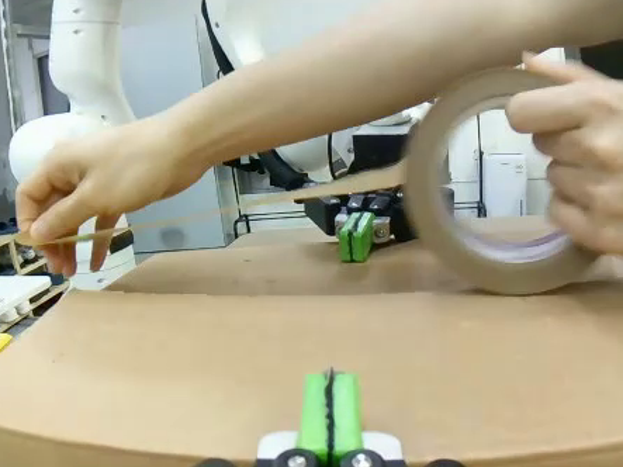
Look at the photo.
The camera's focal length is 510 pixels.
The estimated depth of pixel [187, 137] from the camera is 11.4 in.
Checking pixel [246, 426] against pixel [117, 359], the farther from the camera turns out to be pixel [117, 359].
Relative to the camera, pixel [589, 132] sits at a depth of 7.6 in.
